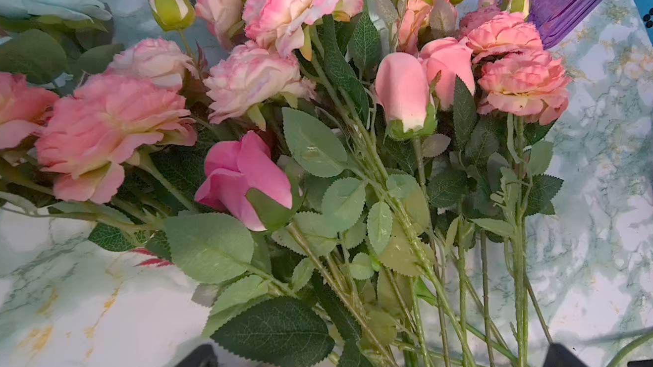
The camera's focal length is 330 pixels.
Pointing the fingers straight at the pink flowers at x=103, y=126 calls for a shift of 5.4 inches to the left and 1.3 inches up.
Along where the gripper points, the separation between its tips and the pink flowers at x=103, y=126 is 3.9 inches.
